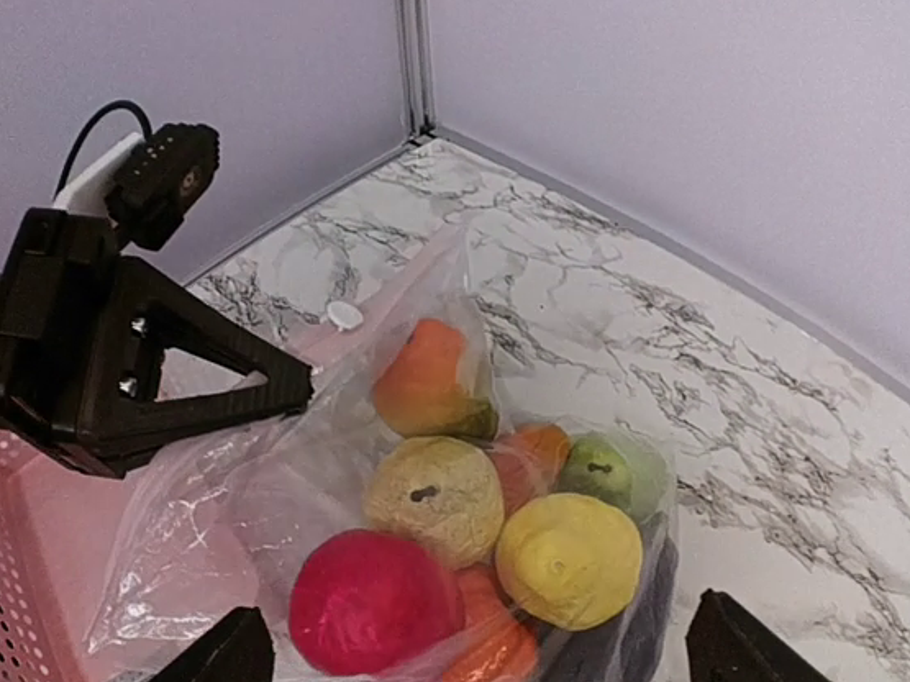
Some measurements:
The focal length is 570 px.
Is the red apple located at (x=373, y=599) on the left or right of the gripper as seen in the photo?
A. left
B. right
A.
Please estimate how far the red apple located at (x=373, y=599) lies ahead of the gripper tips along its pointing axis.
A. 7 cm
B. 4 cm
A.
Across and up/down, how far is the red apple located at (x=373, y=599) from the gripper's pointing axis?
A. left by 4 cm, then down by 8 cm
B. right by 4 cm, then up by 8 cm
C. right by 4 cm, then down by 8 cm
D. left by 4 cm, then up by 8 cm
A.
